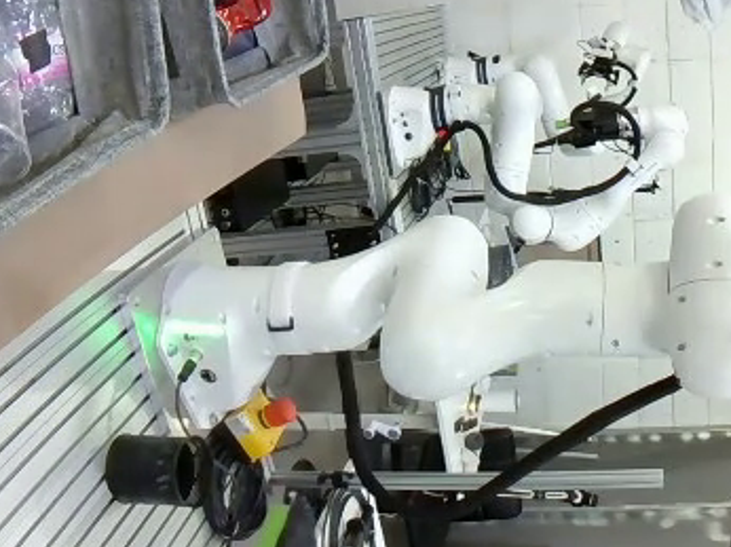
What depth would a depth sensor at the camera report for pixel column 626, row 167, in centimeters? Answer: 182 cm.
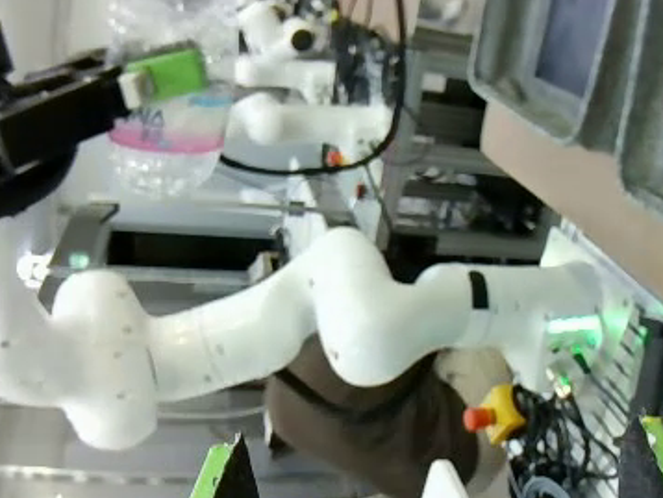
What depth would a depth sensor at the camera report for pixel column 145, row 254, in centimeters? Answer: 488 cm.
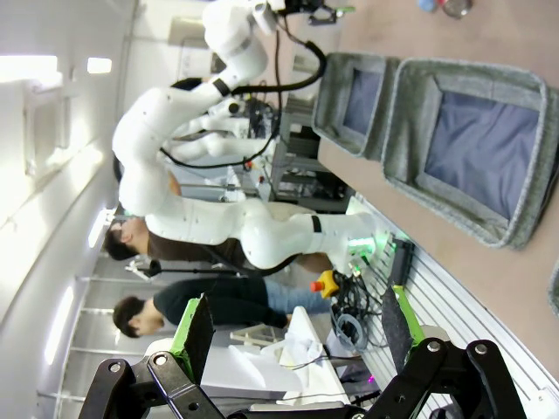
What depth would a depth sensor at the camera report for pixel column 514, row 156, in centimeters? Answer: 35 cm.
